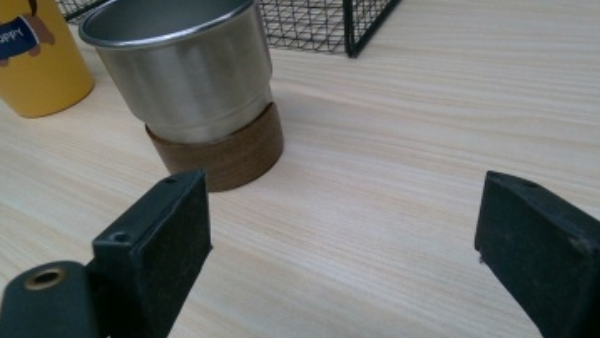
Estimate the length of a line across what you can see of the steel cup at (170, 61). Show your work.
Actual size ≈ 6.7 cm
Opposite edges: (107, 69), (268, 49)
Apparent size = sqrt((268 - 107)^2 + (69 - 49)^2) = 162 px
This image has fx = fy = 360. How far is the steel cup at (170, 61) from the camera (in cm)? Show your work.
Distance = focal length * actual size / apparent size = 360 * 6.7 / 162 = 14.9 cm
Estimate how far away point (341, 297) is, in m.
0.136
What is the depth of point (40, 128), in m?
0.256
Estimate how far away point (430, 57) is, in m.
0.256
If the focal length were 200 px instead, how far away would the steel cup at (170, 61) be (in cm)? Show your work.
Distance = focal length * actual size / apparent size = 200 * 6.7 / 162 = 8.3 cm
